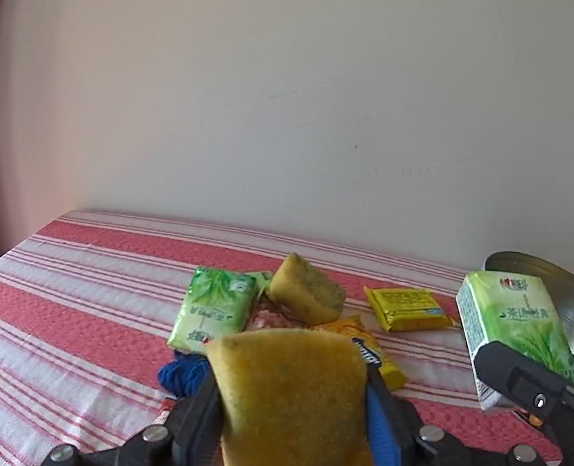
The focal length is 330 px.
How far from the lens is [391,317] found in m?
0.286

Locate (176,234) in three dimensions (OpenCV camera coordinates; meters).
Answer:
(-0.153, -0.001, 0.442)

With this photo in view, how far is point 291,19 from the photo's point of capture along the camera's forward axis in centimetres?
34.9

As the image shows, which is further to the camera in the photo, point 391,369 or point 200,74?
point 200,74

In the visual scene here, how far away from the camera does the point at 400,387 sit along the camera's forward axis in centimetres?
22.6

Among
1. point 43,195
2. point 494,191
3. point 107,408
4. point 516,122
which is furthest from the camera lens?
point 43,195

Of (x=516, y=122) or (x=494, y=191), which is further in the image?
(x=494, y=191)

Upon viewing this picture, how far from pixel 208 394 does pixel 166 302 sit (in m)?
0.232

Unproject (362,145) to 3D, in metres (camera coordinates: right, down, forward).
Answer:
(0.094, -0.112, 0.398)

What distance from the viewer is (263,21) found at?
0.356m

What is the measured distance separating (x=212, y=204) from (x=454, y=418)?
1.338 ft

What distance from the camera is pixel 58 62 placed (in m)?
0.417

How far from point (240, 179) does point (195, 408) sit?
389mm

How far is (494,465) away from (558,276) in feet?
1.393

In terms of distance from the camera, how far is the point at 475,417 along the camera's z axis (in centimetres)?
20.1

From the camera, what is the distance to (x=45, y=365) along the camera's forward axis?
0.672ft

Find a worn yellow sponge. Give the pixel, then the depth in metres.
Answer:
(297,431), 0.087 metres

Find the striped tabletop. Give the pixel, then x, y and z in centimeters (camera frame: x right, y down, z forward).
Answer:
(35,325), at (-24.9, 7.8, 24.5)

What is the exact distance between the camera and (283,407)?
9.0cm
